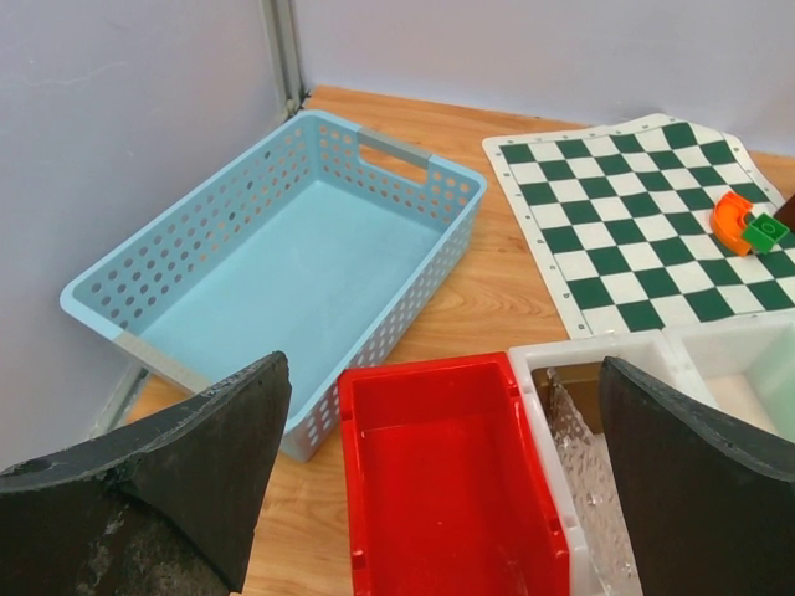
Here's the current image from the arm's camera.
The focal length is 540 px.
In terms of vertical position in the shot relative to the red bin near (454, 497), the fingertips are further up.
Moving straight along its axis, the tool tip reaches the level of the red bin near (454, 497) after 6 centimeters.
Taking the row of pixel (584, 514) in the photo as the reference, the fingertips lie above it.
